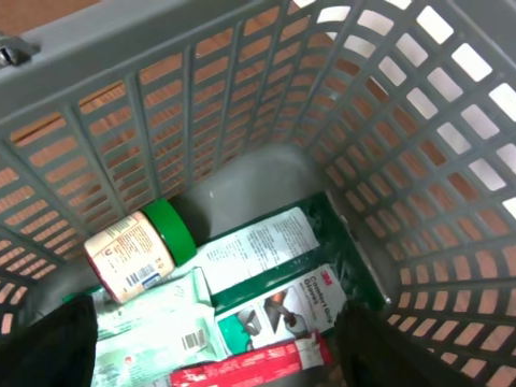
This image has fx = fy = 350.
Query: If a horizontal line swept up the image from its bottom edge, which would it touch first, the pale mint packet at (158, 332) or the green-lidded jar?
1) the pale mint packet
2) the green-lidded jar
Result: 1
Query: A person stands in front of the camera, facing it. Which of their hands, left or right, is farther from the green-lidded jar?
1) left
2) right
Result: 1
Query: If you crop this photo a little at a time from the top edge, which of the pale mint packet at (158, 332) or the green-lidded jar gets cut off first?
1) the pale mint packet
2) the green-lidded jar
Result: 2
